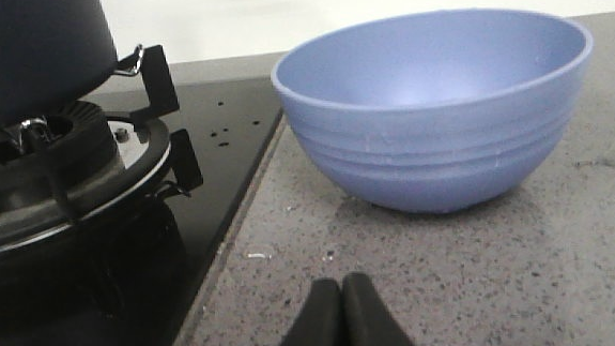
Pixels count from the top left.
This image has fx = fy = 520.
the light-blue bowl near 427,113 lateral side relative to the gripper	right
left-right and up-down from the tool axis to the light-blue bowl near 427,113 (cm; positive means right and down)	[3.1, -2.5]
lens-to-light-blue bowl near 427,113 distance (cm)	18.9
